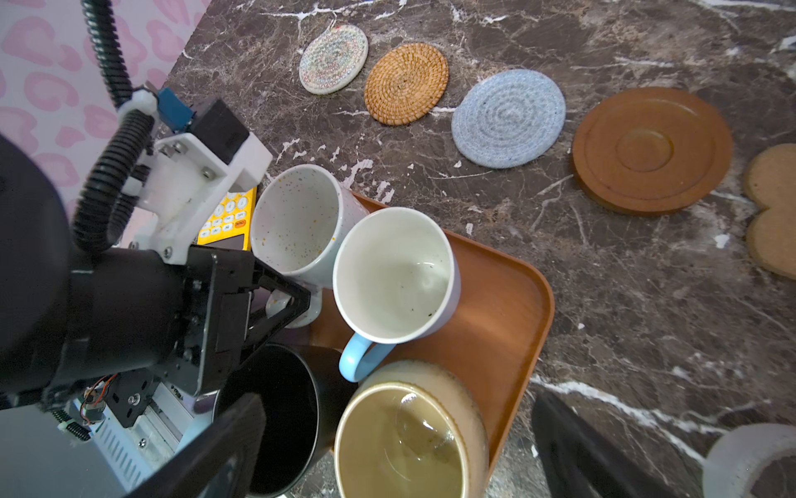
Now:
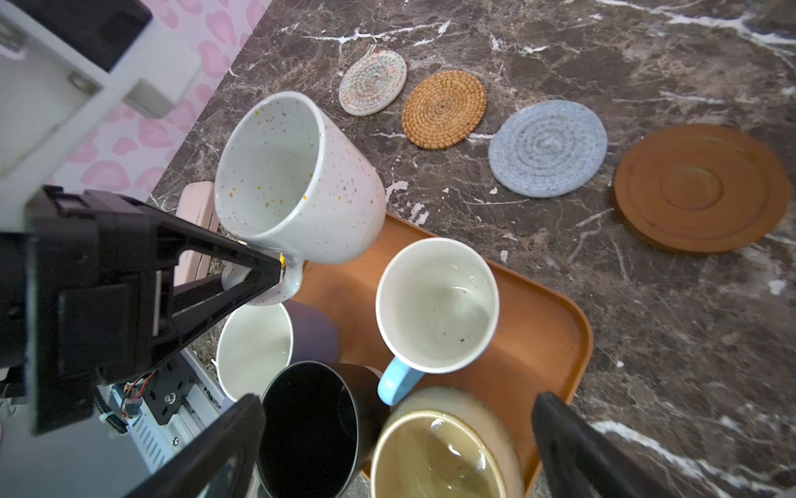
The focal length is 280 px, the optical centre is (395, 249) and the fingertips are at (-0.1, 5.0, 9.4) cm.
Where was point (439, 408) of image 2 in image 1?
[401, 380]
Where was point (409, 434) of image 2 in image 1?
[379, 411]
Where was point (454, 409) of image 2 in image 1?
[417, 380]
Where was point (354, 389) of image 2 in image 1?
[315, 368]
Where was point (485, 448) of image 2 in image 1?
[447, 416]
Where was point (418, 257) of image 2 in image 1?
[376, 230]
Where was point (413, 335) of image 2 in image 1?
[376, 311]
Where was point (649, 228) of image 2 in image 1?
[605, 192]
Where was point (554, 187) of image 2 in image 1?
[515, 157]
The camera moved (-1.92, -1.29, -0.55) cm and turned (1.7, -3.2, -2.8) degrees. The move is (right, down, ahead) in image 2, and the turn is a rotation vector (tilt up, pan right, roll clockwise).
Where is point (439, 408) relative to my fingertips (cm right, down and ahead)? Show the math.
Match in image 1: (401, 380)
Lens distortion: small
With the camera's turn undone = (401, 380) rotated by (-1.7, 3.2, 2.8) degrees = (410, 391)
Parallax in x = 410 - 439 = -29 px
Pixels from centre = 410 - 395 = 15 px
Depth = (focal length * move right - pixels from centre * move ahead) / parallax = (280 * (-1.92) - 15 * (-0.55)) / (-29) = (-537.6 - (-8.25)) / (-29) = -529.35 / (-29) = 18.3 cm
Right of the camera: about 2.9 cm
Down from the camera: about 9.8 cm
Offset = (right, down, depth) - fingertips = (2.9, 9.8, 18.3) - (-0.1, 5.0, 9.4) = (3.0, 4.8, 8.9) cm
Is that point where the fingertips would close? no
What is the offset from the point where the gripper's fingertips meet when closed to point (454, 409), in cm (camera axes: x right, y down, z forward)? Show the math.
Match in image 1: (417, 380)
Lens distortion: small
With the camera's turn undone = (417, 380) rotated by (-1.7, 3.2, 2.8) degrees = (426, 392)
Parallax in x = 426 - 454 = -28 px
Pixels from centre = 426 - 395 = 31 px
Depth = (focal length * move right - pixels from centre * move ahead) / parallax = (280 * (-1.92) - 31 * (-0.55)) / (-28) = (-537.6 - (-17.05)) / (-28) = -520.55 / (-28) = 18.6 cm
Right of the camera: about 3.9 cm
Down from the camera: about 10.0 cm
Offset = (right, down, depth) - fingertips = (3.9, 10.0, 18.6) - (-0.1, 5.0, 9.4) = (4.0, 5.0, 9.2) cm
Is that point where the fingertips would close? no
